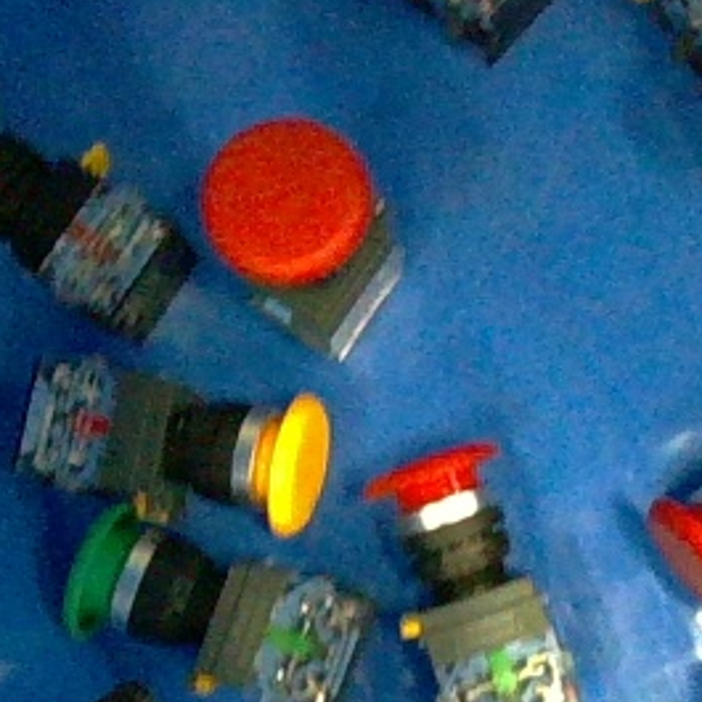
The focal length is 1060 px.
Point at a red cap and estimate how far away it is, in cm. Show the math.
Location: (290, 192)
Endpoints: (227, 143), (345, 261)
Apparent size = √((345 − 227)² + (261 − 143)²) = 167 px
True size ≈ 3.9 cm
Distance = focal length × true size ÷ apparent size = 1060 × 3.9 ÷ 167 = 24.8 cm
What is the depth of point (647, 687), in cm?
29.7
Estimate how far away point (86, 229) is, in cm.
28.6
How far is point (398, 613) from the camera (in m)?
0.301
